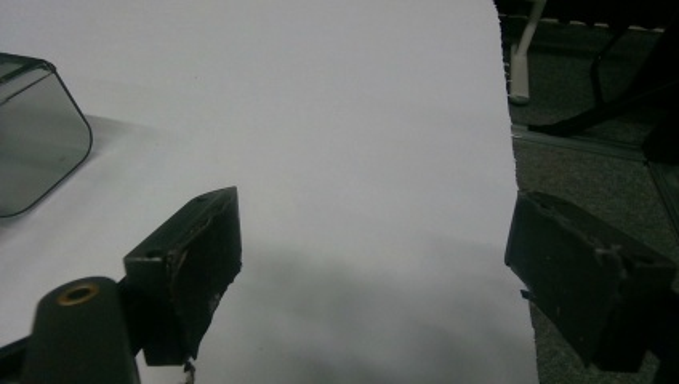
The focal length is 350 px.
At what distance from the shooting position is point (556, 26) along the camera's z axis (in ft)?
5.929

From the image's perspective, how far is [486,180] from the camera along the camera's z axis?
0.173m

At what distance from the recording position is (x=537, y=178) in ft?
3.493

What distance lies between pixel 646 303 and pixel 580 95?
5.338 feet

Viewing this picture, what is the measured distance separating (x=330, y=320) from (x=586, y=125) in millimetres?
1370

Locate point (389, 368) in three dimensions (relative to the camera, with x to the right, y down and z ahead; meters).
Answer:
(0.017, 0.058, 0.115)

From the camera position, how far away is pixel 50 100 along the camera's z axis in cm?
15.6

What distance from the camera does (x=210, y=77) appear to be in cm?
24.2

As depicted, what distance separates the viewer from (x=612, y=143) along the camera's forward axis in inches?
46.21

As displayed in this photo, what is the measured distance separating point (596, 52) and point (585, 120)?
715 mm

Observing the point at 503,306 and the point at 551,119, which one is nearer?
the point at 503,306

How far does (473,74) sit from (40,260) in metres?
0.265

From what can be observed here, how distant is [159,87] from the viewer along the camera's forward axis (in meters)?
0.234

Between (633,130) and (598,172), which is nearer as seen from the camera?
(598,172)

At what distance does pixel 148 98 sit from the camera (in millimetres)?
225

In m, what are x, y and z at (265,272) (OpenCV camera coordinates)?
(-0.029, 0.032, 0.139)

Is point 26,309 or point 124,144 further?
point 124,144
